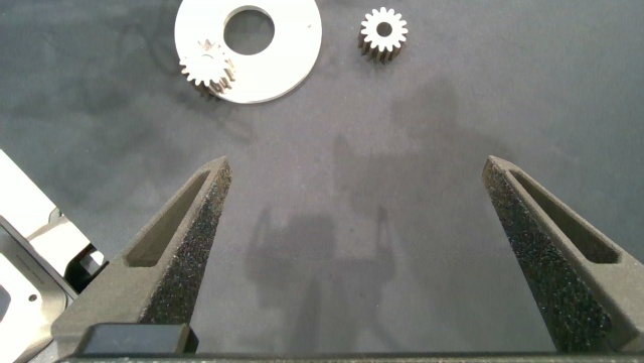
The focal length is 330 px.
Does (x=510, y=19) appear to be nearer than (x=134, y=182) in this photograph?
No

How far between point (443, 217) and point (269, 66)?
0.703 ft

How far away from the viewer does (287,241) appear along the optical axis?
29.7 centimetres

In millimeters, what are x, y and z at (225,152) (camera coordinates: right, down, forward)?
(-93, -27, 303)

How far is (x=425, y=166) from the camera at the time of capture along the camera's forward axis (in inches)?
12.07

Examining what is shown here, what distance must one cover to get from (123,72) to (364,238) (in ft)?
0.905

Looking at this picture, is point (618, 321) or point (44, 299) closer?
point (618, 321)

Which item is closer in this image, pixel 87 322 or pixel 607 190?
pixel 87 322

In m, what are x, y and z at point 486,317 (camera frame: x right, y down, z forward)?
(0.146, 0.123, 0.295)

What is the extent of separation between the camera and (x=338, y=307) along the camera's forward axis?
29.3cm

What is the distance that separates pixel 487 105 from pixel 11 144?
17.57 inches

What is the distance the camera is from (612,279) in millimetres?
72

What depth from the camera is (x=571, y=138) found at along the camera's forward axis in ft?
1.024

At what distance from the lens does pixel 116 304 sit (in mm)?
68

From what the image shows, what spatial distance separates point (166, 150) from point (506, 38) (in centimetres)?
34.5

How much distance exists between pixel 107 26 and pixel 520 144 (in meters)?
0.412

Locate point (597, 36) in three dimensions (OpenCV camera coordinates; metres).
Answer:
(0.268, -0.144, 0.322)

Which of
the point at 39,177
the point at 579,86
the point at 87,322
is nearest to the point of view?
the point at 87,322

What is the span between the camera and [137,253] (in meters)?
0.081

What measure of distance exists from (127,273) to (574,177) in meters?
0.367

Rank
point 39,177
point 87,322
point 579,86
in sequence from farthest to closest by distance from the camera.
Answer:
point 579,86 → point 39,177 → point 87,322

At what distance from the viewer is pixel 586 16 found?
0.323m

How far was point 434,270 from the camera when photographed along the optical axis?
298 millimetres
